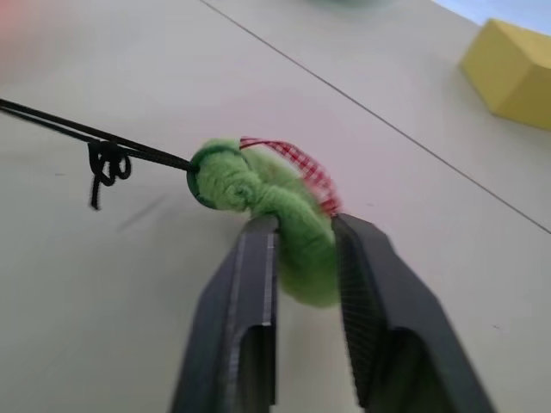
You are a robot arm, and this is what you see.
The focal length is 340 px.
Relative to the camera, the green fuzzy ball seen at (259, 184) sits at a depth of 10.5 centimetres.
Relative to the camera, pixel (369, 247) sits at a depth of 7.5 centimetres.
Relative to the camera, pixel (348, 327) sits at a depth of 7.8 centimetres.
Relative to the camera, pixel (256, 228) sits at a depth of 8.5 centimetres.
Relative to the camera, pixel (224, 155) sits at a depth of 11.4 centimetres.
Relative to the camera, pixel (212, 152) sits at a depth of 11.5 centimetres.
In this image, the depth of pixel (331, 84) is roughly 28.0 centimetres.
